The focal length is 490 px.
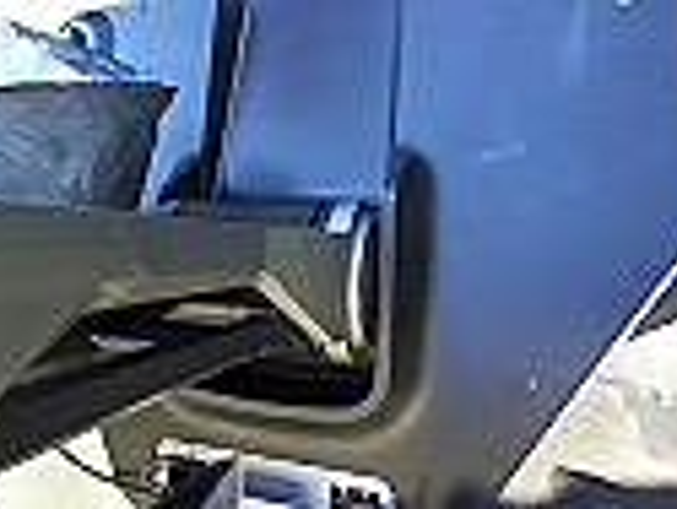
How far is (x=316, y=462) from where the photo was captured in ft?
1.40

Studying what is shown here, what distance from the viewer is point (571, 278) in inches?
15.21

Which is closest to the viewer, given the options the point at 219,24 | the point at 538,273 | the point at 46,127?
the point at 46,127

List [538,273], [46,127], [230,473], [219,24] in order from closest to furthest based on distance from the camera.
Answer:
1. [230,473]
2. [46,127]
3. [538,273]
4. [219,24]

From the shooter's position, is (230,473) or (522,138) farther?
(522,138)

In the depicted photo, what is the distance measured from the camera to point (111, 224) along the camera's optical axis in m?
0.15

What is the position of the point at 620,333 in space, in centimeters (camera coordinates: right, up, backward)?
(21.3, -5.9, -37.3)

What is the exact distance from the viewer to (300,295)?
0.29m

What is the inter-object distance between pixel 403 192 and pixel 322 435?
0.22 meters

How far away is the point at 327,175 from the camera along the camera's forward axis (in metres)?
0.46

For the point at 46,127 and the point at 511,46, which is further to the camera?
the point at 511,46

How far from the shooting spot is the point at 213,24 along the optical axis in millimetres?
496

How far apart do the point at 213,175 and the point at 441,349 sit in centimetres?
27.4

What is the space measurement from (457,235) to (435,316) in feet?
0.23

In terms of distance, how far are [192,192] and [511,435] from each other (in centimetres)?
35.9

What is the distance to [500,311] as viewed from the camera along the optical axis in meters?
0.39

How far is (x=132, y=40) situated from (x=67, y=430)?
0.46 meters

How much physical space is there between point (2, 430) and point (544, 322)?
0.36 m

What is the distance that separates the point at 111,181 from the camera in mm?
290

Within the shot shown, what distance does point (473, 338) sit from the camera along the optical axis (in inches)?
15.46

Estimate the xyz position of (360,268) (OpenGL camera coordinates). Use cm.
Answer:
(1.6, -1.0, -36.5)

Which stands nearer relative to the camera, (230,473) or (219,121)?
(230,473)

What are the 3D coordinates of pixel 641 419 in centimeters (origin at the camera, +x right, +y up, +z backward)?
(37.9, -20.7, -61.7)
